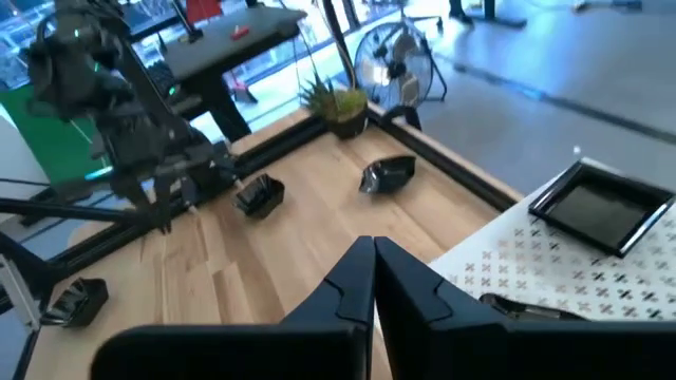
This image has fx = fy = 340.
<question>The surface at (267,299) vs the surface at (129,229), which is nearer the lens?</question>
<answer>surface at (267,299)</answer>
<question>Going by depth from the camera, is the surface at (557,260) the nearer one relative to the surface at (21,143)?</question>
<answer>yes</answer>
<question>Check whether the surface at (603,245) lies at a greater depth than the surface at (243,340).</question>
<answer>yes</answer>
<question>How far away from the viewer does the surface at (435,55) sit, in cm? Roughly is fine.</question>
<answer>290</answer>
